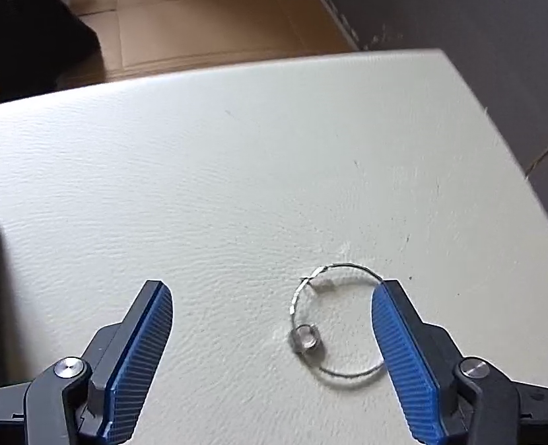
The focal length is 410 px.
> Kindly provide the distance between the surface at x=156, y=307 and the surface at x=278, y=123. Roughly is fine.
13 centimetres
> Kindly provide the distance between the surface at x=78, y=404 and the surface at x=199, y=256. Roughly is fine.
10 centimetres
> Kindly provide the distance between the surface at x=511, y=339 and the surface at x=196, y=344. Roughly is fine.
15 centimetres
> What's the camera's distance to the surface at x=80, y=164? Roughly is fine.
17 centimetres
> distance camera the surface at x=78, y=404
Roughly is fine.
7 centimetres
